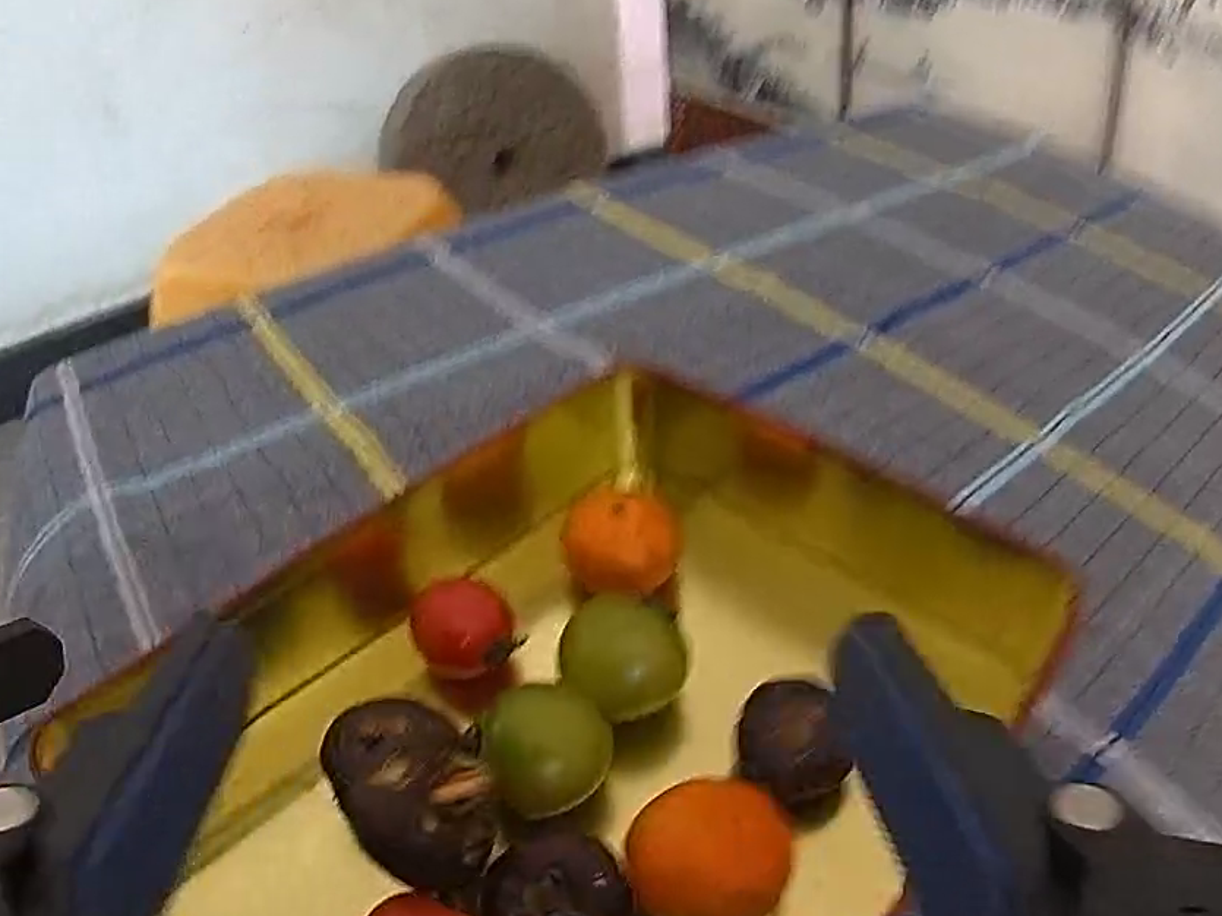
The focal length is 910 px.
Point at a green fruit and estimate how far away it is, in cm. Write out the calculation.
Location: (622, 654)
Opposite edges: (572, 612), (677, 697)
Size in the image = sqrt((677 - 572)^2 + (697 - 612)^2) = 135 px
True size ≈ 3.7 cm
Distance from the camera = focal length * true size / size in the image = 910 * 3.7 / 135 = 24.9 cm
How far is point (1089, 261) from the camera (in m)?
0.458
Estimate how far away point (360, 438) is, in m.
0.373
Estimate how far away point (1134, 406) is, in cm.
34.5
